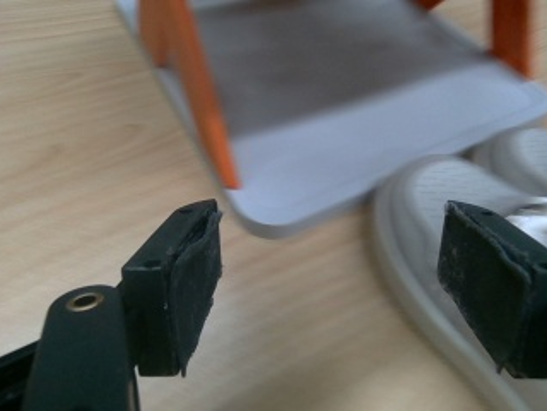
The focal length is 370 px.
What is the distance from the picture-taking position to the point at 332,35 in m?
0.283

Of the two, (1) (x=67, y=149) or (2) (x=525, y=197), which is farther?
(1) (x=67, y=149)

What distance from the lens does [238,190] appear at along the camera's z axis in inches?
7.29

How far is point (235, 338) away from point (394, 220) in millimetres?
85

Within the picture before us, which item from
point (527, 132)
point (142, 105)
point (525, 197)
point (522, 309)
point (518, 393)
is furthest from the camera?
point (142, 105)

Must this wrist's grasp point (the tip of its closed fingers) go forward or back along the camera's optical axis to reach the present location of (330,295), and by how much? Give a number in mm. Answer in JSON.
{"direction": "forward", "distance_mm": 55}

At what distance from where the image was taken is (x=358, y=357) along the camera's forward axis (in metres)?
0.152

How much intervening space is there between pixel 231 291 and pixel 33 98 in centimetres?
17.6

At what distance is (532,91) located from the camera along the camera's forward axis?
0.831 feet

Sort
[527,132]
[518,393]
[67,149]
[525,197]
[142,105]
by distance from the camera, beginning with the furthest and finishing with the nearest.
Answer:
[142,105] > [67,149] > [527,132] > [525,197] > [518,393]

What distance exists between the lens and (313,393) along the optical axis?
0.143m

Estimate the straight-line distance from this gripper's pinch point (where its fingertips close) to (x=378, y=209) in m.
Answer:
0.070

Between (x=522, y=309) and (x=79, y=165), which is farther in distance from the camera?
(x=79, y=165)

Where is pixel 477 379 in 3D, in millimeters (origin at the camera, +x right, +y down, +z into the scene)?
(80, 68, 140)

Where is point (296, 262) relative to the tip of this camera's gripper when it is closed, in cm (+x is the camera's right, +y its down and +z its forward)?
(-0.5, 2.0, 6.4)

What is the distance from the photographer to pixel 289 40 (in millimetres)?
275

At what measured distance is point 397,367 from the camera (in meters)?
0.150

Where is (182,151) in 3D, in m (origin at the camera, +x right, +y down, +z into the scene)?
(-0.051, -0.030, 0.213)

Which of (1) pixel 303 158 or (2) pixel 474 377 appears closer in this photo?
(2) pixel 474 377

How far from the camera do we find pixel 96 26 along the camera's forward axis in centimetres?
28.2

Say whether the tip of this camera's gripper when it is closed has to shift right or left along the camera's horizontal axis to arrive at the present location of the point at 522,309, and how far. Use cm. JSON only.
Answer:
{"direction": "right", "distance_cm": 2.9}

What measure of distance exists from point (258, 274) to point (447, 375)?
0.297ft

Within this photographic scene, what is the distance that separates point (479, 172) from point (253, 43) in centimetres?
18.0

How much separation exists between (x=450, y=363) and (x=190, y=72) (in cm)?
16.9

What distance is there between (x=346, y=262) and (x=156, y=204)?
0.324 feet

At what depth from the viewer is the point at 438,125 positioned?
22.9cm

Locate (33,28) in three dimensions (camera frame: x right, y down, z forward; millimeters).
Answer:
(-171, -127, 275)
